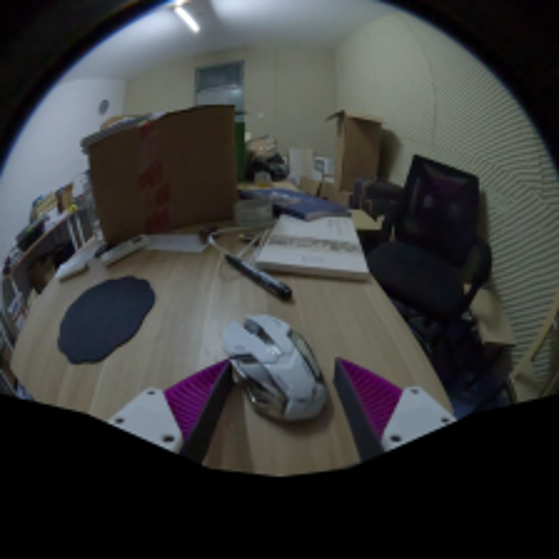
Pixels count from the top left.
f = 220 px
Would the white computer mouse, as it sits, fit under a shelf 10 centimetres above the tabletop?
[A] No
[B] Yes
[B] Yes

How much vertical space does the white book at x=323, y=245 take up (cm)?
1.8 centimetres

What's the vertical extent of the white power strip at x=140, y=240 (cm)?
1.6 centimetres

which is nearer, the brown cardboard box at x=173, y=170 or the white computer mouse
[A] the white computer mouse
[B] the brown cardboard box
[A] the white computer mouse

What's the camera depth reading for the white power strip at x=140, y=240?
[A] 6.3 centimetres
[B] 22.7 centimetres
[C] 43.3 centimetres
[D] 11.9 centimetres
[C] 43.3 centimetres

